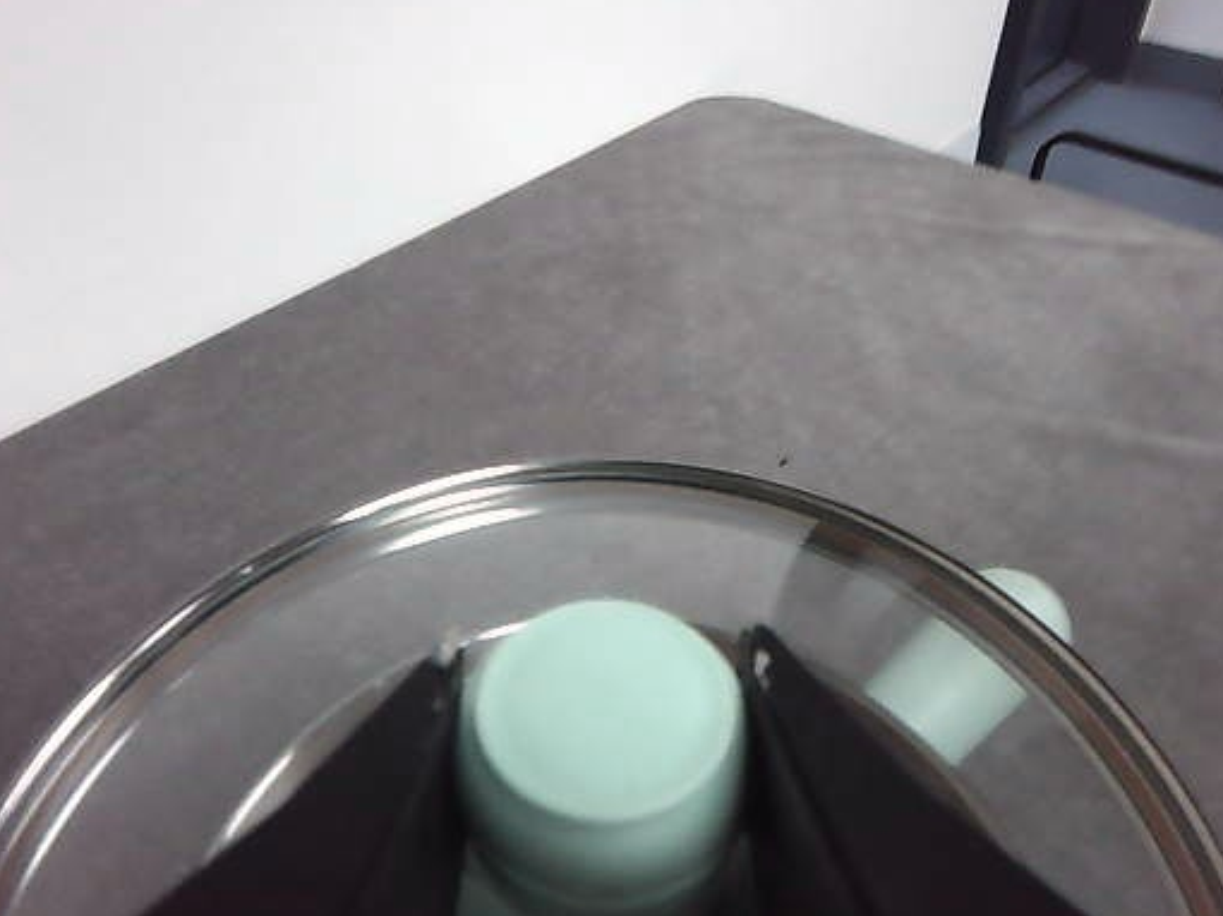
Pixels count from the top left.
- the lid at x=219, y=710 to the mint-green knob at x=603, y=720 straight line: 8.0 centimetres
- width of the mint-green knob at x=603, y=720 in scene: 2.8 centimetres
